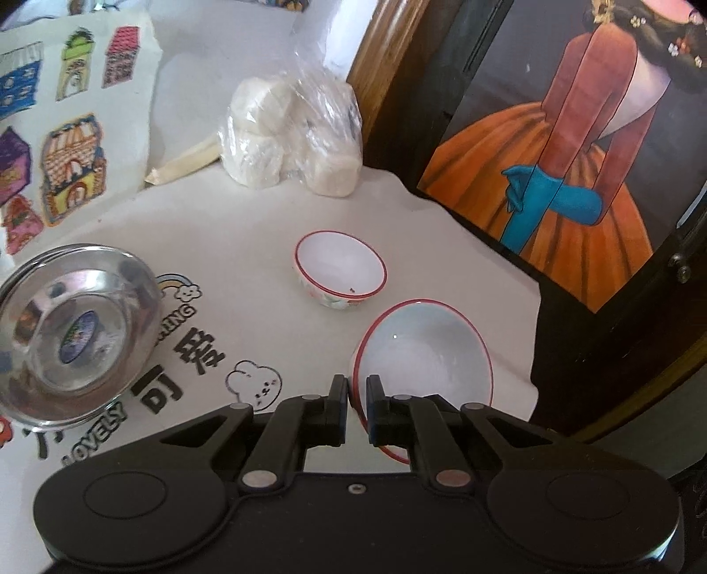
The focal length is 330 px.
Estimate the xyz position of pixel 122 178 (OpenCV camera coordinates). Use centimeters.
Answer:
(-26.4, -14.2, 28.3)

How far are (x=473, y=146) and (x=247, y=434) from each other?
763mm

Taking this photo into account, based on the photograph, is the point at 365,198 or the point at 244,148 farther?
the point at 365,198

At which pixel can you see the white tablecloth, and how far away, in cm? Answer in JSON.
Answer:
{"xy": [248, 247], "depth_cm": 32.9}

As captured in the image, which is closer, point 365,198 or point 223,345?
point 223,345

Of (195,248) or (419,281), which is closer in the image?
(195,248)

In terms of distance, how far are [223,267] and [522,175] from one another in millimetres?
669

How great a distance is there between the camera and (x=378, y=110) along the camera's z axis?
50.6 centimetres

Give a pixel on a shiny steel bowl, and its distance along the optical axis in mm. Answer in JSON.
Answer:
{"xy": [74, 331], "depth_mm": 187}

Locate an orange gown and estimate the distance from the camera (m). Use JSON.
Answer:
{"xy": [565, 176], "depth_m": 0.599}

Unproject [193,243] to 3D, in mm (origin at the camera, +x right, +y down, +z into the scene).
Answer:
(-165, -62, 303)

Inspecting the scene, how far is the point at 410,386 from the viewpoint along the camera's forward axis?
18.2 cm

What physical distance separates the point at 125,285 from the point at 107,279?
23mm

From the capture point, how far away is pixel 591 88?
1.479ft

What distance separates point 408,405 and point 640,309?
0.925 meters

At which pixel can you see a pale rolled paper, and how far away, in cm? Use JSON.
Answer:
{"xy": [185, 165], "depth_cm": 35.0}

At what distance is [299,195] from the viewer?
16.65 inches

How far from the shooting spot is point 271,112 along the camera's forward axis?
1.081 feet

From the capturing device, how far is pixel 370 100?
1.620 feet

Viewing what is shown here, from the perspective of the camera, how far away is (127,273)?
0.217 metres

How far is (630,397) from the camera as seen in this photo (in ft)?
1.924
